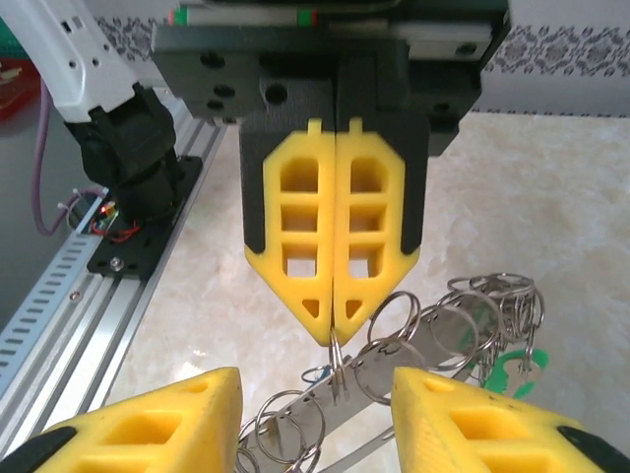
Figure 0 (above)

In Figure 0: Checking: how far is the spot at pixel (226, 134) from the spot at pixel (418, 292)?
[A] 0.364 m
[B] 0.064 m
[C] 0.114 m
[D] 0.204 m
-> A
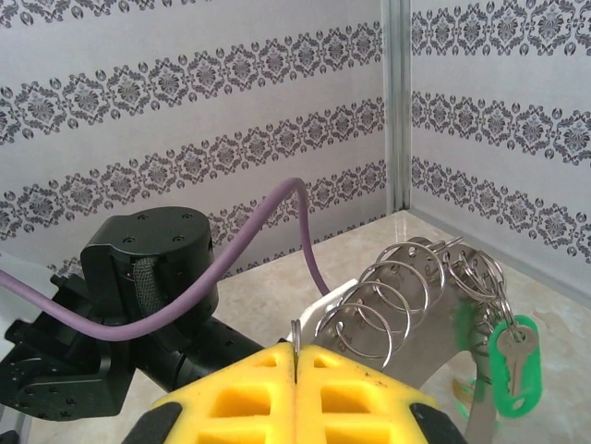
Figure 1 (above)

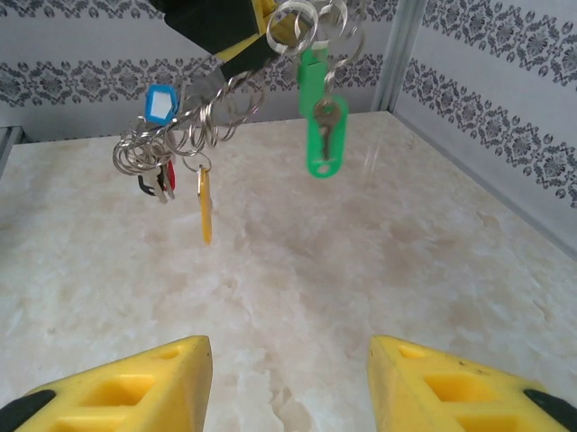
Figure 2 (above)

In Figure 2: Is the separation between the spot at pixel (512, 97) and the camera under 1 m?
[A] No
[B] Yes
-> B
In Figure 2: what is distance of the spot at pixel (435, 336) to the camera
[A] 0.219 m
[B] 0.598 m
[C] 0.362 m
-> C
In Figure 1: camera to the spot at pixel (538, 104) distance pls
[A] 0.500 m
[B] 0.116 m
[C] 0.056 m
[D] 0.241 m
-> A
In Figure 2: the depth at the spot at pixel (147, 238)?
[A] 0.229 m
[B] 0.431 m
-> B
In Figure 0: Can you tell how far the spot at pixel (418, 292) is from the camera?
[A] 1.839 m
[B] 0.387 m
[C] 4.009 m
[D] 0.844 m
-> B
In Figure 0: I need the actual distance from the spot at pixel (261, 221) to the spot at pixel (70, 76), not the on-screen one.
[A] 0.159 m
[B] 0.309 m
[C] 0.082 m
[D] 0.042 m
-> B
